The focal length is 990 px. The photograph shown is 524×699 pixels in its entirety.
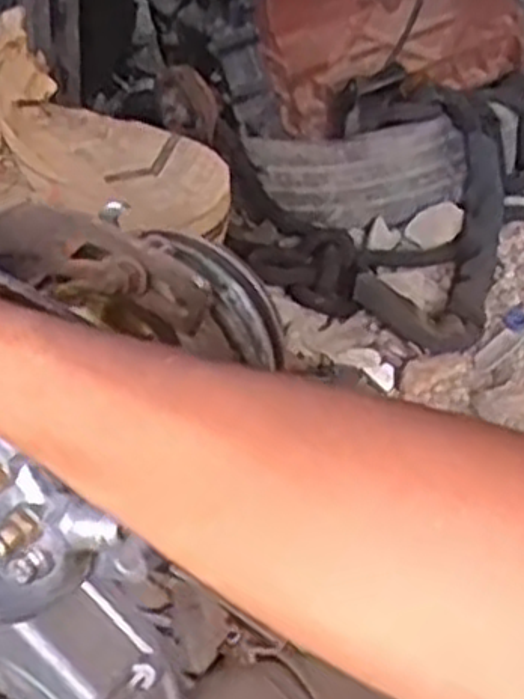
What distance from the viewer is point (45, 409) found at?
31.8 centimetres

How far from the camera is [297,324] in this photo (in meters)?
1.32

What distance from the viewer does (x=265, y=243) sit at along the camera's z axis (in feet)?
4.86

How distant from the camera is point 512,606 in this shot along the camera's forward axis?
0.804ft

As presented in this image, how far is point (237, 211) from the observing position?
1505mm

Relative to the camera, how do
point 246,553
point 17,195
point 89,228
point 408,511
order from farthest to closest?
1. point 17,195
2. point 89,228
3. point 246,553
4. point 408,511

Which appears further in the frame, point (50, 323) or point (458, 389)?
point (458, 389)

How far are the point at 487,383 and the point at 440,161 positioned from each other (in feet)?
1.30

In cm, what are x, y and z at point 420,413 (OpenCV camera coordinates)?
(4.6, 1.8, 28.4)

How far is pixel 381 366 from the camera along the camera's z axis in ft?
4.14

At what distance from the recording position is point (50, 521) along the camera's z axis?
391 millimetres

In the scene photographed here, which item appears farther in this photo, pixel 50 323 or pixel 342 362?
pixel 342 362

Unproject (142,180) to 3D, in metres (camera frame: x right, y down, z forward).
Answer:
(-0.144, -0.205, 1.212)

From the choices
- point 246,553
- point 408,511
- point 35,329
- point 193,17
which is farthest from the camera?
point 193,17

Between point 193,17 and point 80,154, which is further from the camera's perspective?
point 193,17

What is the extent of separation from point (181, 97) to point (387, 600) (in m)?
1.26

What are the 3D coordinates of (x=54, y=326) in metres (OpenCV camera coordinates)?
(-0.067, -0.008, 0.328)

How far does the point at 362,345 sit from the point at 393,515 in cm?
103.6

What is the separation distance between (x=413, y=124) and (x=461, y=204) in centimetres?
13.9

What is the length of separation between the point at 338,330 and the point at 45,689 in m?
0.84

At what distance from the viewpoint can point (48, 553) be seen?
1.316 ft

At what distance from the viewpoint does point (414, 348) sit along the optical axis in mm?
1286

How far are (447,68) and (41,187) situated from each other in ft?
2.42
